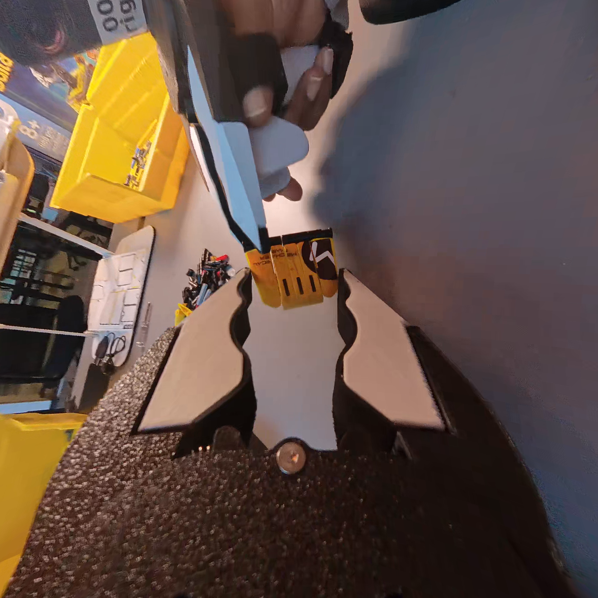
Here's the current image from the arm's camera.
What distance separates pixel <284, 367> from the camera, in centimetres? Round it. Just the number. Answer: 19
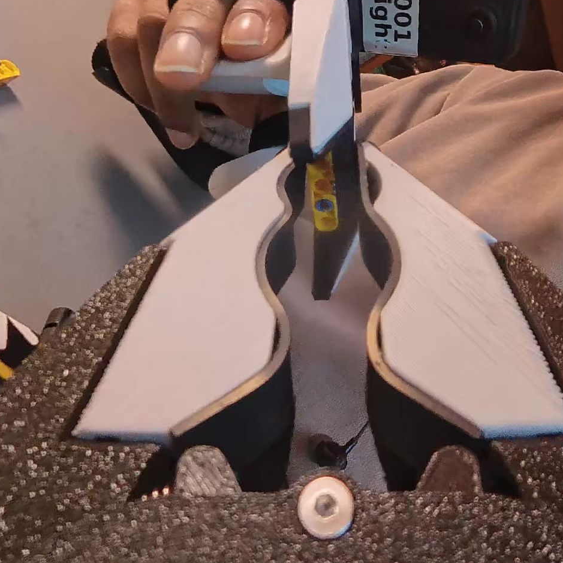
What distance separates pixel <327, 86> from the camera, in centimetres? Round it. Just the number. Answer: 12
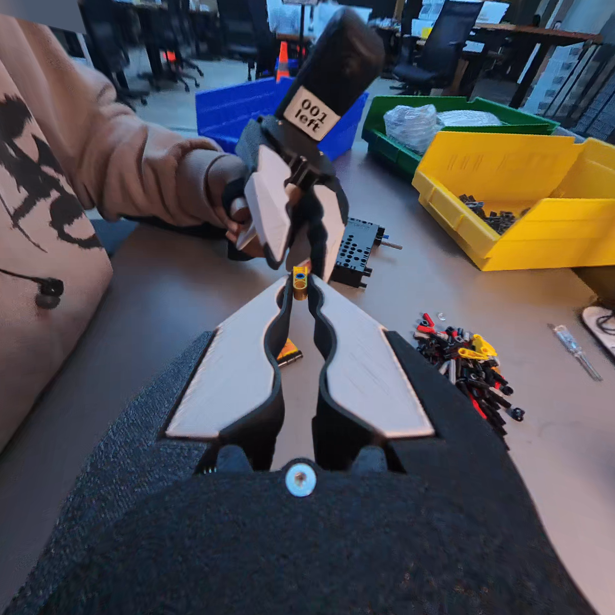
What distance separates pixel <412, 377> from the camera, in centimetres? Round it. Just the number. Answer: 8
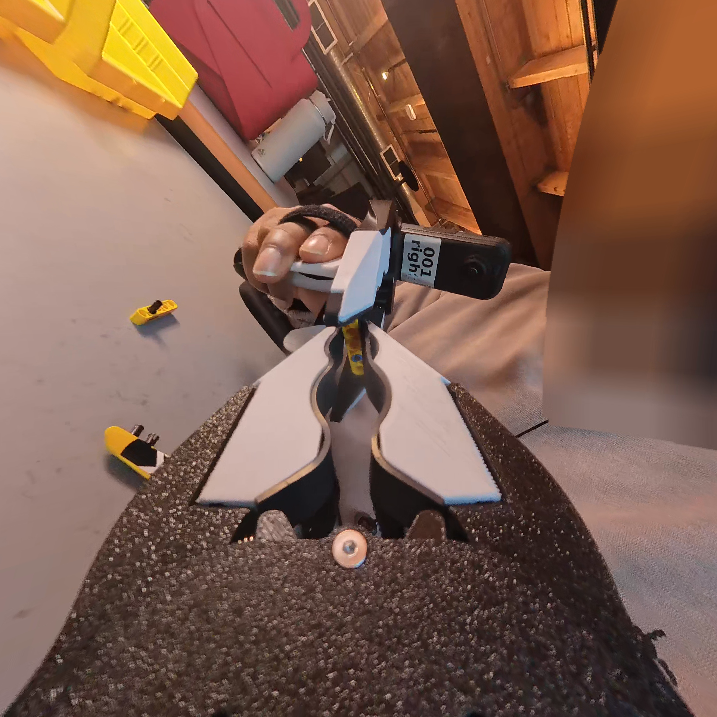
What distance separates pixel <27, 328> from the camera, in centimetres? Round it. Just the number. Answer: 14
